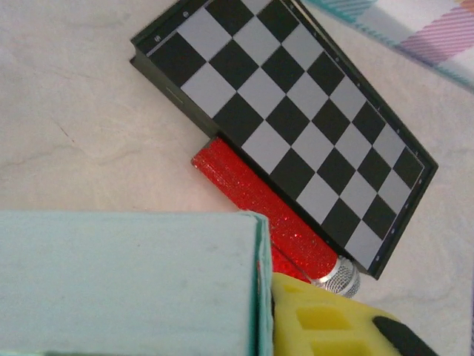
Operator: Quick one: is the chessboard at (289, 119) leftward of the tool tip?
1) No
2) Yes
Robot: 1
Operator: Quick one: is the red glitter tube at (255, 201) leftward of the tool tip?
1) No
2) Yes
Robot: 1
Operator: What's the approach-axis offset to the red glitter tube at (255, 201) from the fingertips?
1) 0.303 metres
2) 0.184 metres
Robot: 2
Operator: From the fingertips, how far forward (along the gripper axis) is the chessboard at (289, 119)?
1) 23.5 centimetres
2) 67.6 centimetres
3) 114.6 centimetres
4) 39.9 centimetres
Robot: 1
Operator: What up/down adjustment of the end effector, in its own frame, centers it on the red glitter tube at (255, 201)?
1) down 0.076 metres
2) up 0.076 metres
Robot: 1
